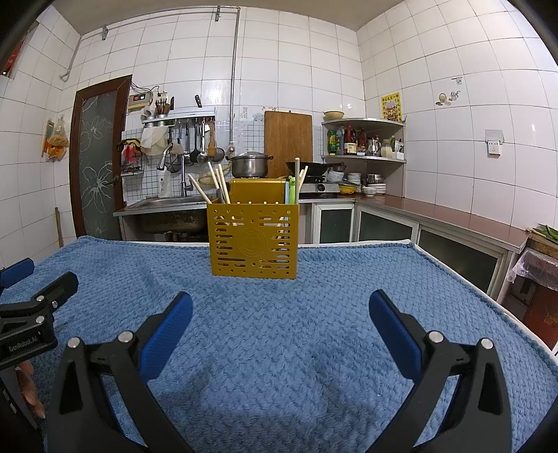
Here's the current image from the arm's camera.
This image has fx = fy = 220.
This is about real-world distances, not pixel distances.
Based on this photo, what's the distance between the point at <205, 341> and the point at <324, 85>?
Answer: 2.18 m
In this picture, how far from the camera is the point at <205, 341>?
Answer: 0.21 m
Could you estimate how far the point at <141, 266> is from the camera?
Answer: 0.37 m
Next: the point at <324, 85> or the point at <367, 234>, which is closer to the camera?
Answer: The point at <367, 234>
What's the depth of the point at <352, 53> in this frame?
Answer: 1.67 m
How far would I have to move to get from the point at <120, 207> to the point at <141, 266> in a straight line?
Answer: 1.54 m
